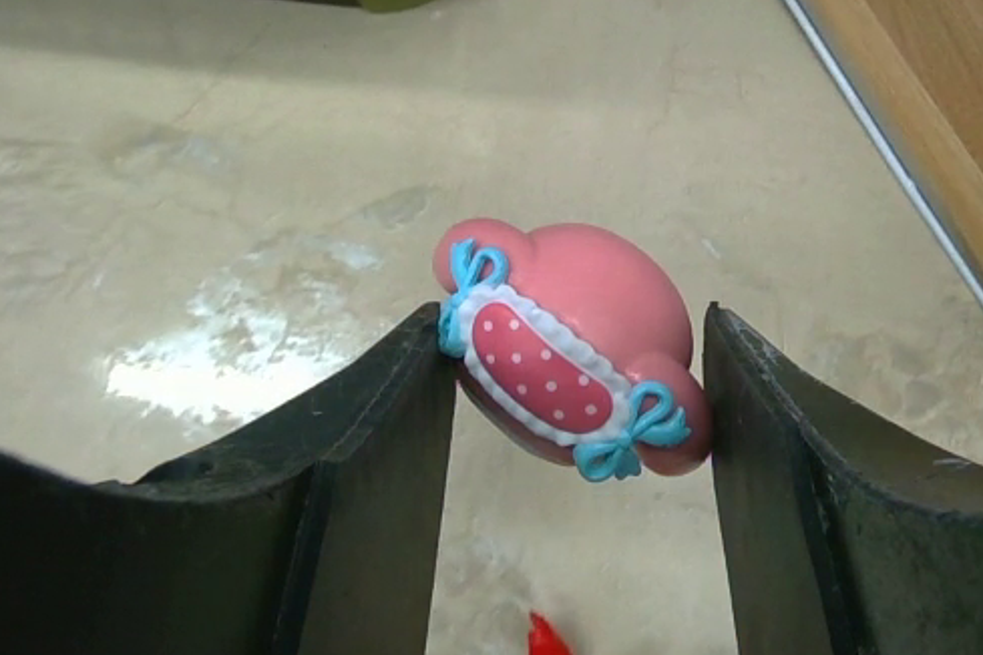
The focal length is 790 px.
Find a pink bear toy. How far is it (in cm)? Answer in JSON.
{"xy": [561, 320], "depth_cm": 12.0}
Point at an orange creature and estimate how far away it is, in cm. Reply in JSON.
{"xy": [547, 651], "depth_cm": 23.0}
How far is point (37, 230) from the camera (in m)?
0.285
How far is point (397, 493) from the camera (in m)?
0.096
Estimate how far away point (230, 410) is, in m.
0.265
